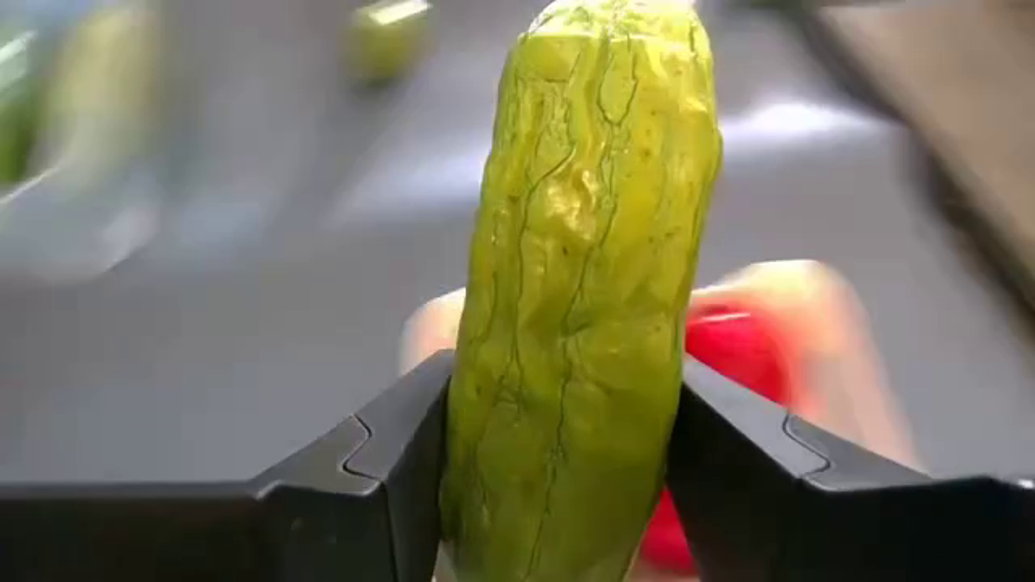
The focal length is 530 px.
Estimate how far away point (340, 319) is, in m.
0.31
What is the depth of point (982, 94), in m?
0.43
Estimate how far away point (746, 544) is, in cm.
6.9
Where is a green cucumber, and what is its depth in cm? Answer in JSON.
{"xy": [584, 277], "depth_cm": 7.2}
